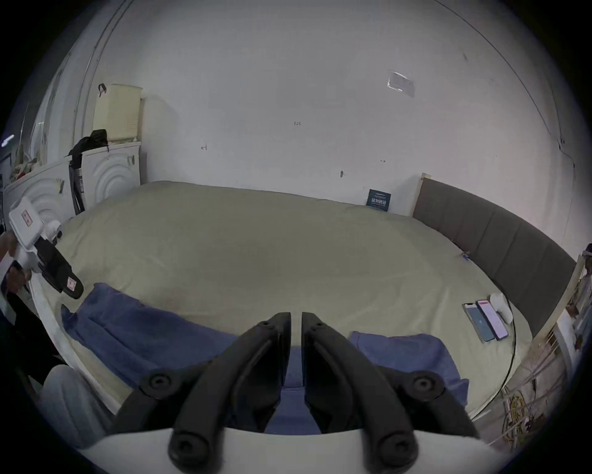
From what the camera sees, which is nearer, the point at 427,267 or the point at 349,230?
the point at 427,267

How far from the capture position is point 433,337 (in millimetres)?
230

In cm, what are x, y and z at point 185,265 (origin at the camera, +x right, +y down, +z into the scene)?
(-25.0, 6.3, 34.1)

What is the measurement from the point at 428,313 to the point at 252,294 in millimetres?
393

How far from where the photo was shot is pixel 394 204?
1.155 meters

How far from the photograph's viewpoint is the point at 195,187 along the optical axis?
100.9 cm

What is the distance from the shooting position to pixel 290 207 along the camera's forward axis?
822 millimetres

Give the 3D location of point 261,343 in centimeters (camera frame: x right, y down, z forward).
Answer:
(-1.5, 4.7, 6.7)

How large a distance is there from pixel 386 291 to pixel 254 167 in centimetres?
105.6

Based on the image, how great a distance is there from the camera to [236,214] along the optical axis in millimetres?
642

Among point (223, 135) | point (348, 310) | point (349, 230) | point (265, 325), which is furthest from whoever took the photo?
point (223, 135)

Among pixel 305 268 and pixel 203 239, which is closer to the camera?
pixel 305 268

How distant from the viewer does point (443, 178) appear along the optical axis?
40.36 inches

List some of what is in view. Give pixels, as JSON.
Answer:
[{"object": "grey headboard", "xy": [499, 243]}]

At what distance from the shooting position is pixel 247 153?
1.051 m

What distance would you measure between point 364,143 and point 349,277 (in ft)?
3.223

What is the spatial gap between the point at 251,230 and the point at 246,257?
0.144 m

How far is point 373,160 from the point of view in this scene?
3.396 feet
